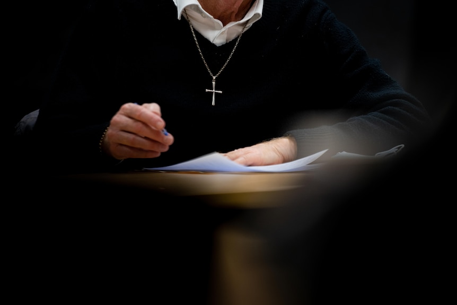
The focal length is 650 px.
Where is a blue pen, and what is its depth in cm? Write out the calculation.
Position in the image: (163, 130)
Opposite edges: (133, 103), (167, 134)
Span in the image = √((167 - 133)² + (134 - 103)²) = 46 px
Real span ≈ 7.0 cm
Distance from the camera = focal length · real span / span in the image = 650 · 7.0 / 46 = 98.9 cm
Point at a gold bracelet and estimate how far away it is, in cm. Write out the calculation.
Position in the image: (102, 140)
Opposite edges: (100, 154), (107, 127)
Span in the image = √((107 - 100)² + (154 - 127)²) = 28 px
Real span ≈ 4.8 cm
Distance from the camera = focal length · real span / span in the image = 650 · 4.8 / 28 = 111.4 cm
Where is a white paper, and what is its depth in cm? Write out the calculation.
Position in the image: (234, 167)
Opposite edges: (143, 168), (316, 165)
Span in the image = √((316 - 143)² + (168 - 165)²) = 173 px
Real span ≈ 25.1 cm
Distance from the camera = focal length · real span / span in the image = 650 · 25.1 / 173 = 94.3 cm
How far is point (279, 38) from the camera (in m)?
1.459
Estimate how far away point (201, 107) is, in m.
1.383
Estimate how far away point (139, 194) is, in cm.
80.5
